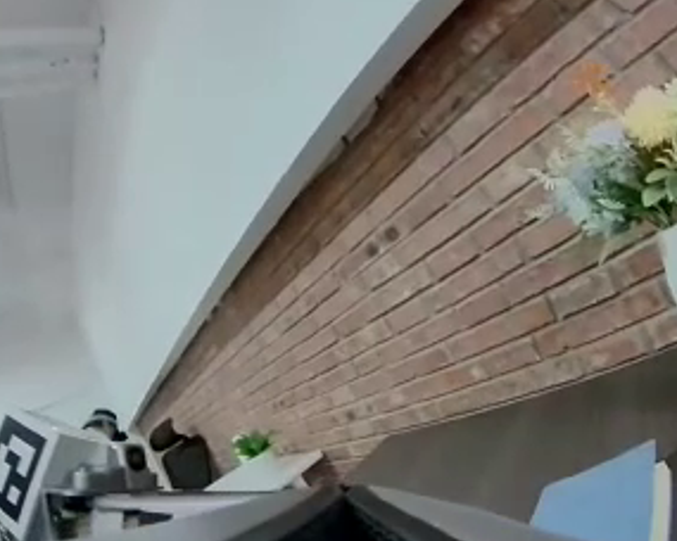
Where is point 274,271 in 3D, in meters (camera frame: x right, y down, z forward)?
(-0.199, 0.002, 1.106)

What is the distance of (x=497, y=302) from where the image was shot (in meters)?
0.651

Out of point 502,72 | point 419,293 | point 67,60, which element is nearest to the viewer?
point 502,72

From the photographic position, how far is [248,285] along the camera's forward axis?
122.9 cm

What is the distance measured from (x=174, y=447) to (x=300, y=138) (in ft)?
7.310

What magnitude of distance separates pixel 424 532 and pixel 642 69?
2.163ft

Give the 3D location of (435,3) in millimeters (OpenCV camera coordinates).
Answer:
(150, -429, 504)

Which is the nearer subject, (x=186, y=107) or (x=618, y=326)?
(x=618, y=326)

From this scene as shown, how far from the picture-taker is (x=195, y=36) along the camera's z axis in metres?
0.889

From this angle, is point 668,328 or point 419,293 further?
point 419,293

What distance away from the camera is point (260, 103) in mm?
773

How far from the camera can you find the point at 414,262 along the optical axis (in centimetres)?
76.1

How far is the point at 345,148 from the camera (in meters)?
0.814

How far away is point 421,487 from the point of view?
54.3cm

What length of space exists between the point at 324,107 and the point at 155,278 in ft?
3.872

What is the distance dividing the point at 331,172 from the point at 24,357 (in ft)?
15.760

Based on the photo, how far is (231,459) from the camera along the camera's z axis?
184.3 centimetres

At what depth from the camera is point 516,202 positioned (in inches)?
23.26

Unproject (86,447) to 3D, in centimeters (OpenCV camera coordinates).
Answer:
(-15.3, 10.2, 17.4)

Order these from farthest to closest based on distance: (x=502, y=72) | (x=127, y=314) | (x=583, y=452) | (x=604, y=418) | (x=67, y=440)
(x=127, y=314) → (x=502, y=72) → (x=604, y=418) → (x=583, y=452) → (x=67, y=440)

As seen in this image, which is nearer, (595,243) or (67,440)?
(67,440)

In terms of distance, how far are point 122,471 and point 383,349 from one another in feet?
2.416

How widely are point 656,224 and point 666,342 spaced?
0.294 metres
